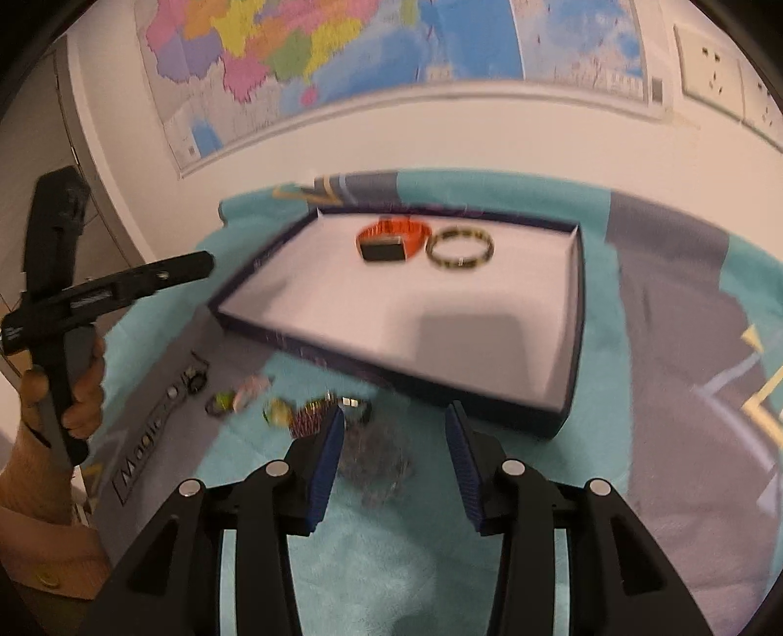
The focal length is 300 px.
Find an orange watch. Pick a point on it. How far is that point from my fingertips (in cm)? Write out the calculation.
Where the fingertips would meet: pixel (395, 421), depth ≈ 12.9 cm
Orange watch: pixel (392, 239), depth ≈ 25.3 cm
Forward = object depth - fingertip depth = 25.3 - 12.9 = 12.4 cm
Right of the fingertips ≈ -0.2 cm
Down from the fingertips ≈ -12.3 cm
Total distance = sqrt(forward^2 + right^2 + down^2) = sqrt(12.4^2 + (-0.2)^2 + (-12.3)^2) = 17.5 cm
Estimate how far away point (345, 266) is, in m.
0.284
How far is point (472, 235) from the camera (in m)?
0.271
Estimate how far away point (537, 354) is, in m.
0.175
